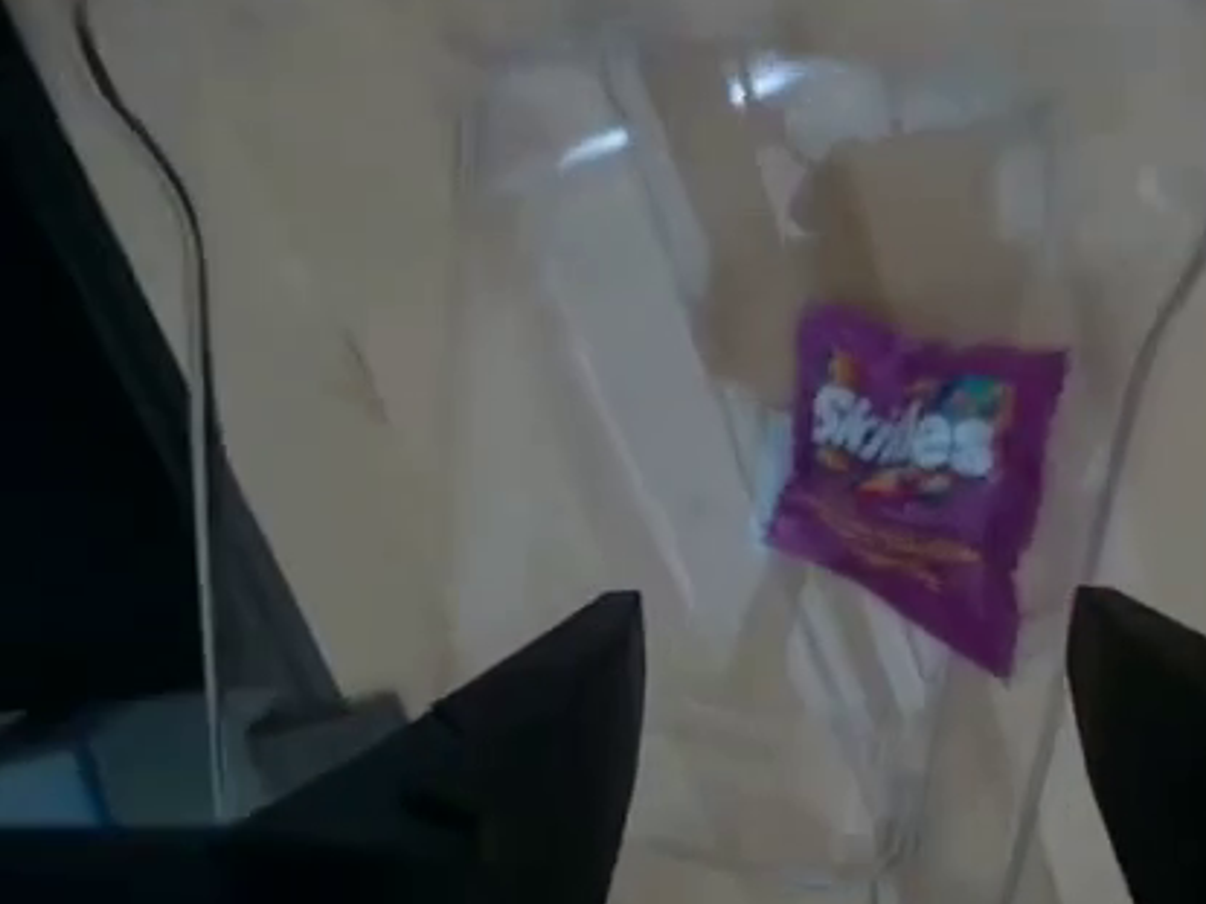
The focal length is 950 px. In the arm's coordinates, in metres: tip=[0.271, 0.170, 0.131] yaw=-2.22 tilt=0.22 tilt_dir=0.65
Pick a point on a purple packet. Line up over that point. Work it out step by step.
Purple packet: pixel (908, 501)
Spot straight below the gripper: (903, 382)
Offset right in the image ≈ 0.003 m
Offset up in the image ≈ -0.029 m
Image right, in the arm's axes = (cos(yaw), sin(yaw)) = (cos(-2.22), sin(-2.22)) = (-0.605, -0.797)
Image up, in the arm's axes = (-sin(yaw), cos(yaw)) = (0.797, -0.605)
Move = offset right × image right + offset up × image up = 0.003 × (-0.605, -0.797) + (-0.029) × (0.797, -0.605) = (-0.025, 0.015) m
New position = tip + move = (0.271, 0.170) + (-0.025, 0.015) = (0.246, 0.185) m
Distance to move = √((-0.025)² + 0.015²) = 0.029 m
Lined up before the move (within 0.02 m)? 0.029 ≥ 0.02, so no
